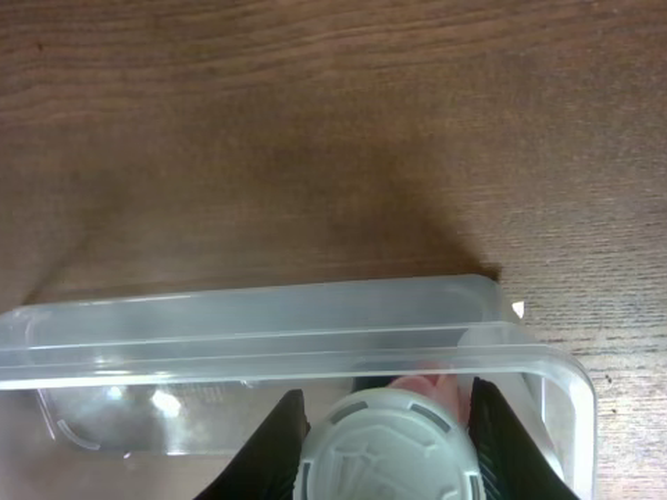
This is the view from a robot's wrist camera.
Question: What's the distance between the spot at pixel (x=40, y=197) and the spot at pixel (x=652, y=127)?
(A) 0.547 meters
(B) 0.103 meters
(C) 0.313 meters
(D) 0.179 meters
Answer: C

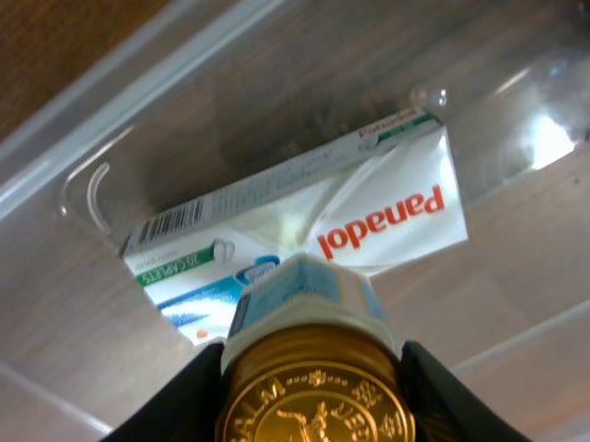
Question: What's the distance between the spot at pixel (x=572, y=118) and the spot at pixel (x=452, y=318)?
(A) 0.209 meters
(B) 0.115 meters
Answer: B

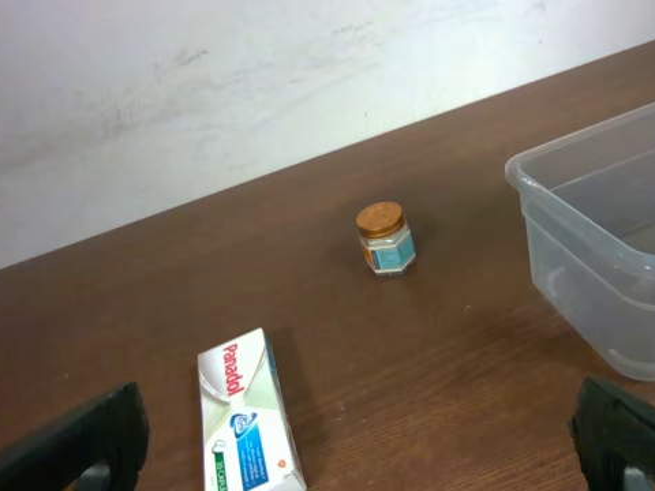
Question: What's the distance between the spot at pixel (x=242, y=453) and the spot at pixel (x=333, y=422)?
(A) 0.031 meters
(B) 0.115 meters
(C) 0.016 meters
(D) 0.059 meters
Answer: D

